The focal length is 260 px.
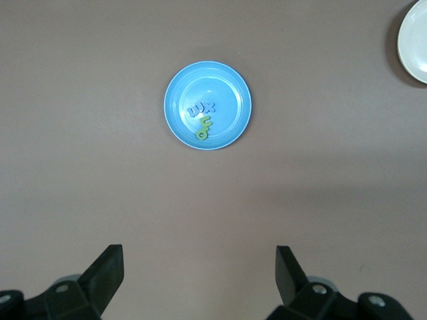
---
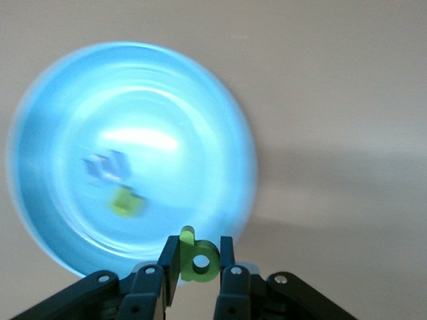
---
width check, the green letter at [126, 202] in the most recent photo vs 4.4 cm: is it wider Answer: No.
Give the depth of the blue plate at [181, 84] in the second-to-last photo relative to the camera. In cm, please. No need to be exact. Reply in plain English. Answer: That's 59 cm.
